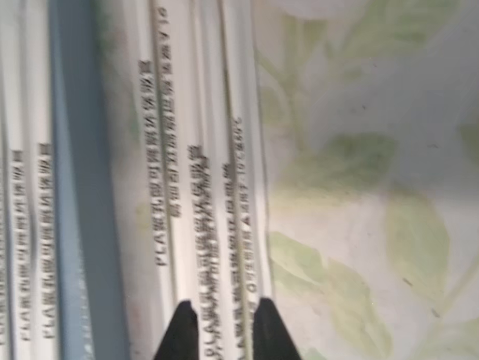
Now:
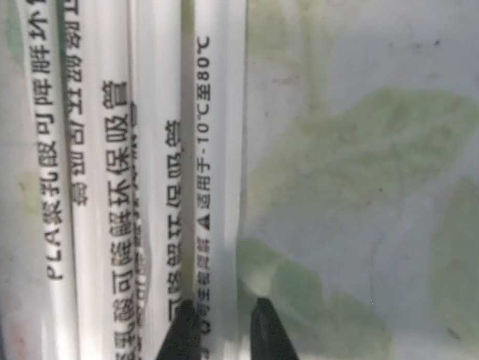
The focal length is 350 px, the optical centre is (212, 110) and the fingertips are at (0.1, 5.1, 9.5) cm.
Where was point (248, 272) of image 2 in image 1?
[274, 252]
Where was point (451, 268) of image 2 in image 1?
[397, 237]
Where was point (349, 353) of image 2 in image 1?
[344, 302]
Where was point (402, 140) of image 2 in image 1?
[354, 163]
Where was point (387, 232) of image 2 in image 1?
[355, 219]
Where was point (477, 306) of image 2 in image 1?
[418, 261]
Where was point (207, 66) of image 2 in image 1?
[240, 132]
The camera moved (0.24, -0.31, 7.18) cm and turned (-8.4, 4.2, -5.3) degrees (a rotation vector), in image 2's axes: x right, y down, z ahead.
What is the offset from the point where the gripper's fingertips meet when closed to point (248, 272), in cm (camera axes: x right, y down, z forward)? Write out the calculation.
Same point in image 1: (274, 252)
Lens distortion: small
With the camera's turn undone = (274, 252) rotated by (8.4, -4.2, 5.3) degrees = (235, 198)
Parallax in y = 198 - 272 = -74 px
Pixels from centre = 198 - 110 = 88 px
Depth = (focal length * move down - pixels from centre * move ahead) / parallax = (350 * (-0.31) - 88 * 7.18) / (-74) = (-108.5 - 631.84) / (-74) = -740.34 / (-74) = 10.0 cm
Right of the camera ≈ 1.0 cm
Down from the camera ≈ 4.3 cm
Offset = (right, down, depth) - fingertips = (1.0, 4.3, 10.0) - (0.1, 5.1, 9.5) = (0.9, -0.8, 0.5) cm
Between the fingers? maybe
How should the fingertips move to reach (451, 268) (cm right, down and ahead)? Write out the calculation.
Same point in image 1: (397, 237)
Lens distortion: small
With the camera's turn undone = (397, 237) rotated by (8.4, -4.2, 5.3) degrees = (349, 192)
Parallax in x = 349 - 451 = -102 px
Pixels from centre = 349 - 212 = 137 px
Depth = (focal length * move right - pixels from centre * move ahead) / parallax = (350 * 0.24 - 137 * 7.18) / (-102) = (84 - 983.66) / (-102) = -899.66 / (-102) = 8.8 cm
Right of the camera ≈ 6.0 cm
Down from the camera ≈ 3.7 cm
Offset = (right, down, depth) - fingertips = (6.0, 3.7, 8.8) - (0.1, 5.1, 9.5) = (5.9, -1.4, -0.7) cm
Between the fingers? no
